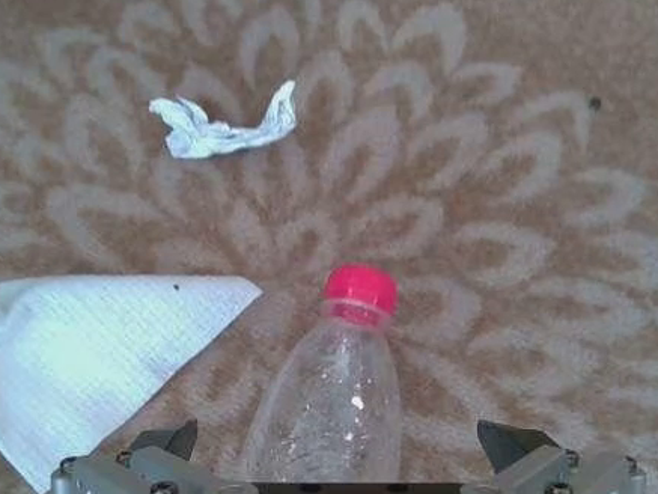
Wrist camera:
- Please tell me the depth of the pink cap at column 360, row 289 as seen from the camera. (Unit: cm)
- 26.4 cm
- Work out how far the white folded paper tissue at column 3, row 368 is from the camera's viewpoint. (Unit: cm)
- 25.2 cm
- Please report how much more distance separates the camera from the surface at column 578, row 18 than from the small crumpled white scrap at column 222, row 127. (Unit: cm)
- 7.4 cm
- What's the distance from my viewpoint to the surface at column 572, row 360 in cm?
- 29.7 cm
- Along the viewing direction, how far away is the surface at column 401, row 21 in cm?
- 38.3 cm
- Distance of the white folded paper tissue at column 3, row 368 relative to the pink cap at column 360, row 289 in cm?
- 16.2 cm
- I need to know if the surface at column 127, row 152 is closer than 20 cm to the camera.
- No
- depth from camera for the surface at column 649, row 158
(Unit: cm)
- 35.3 cm
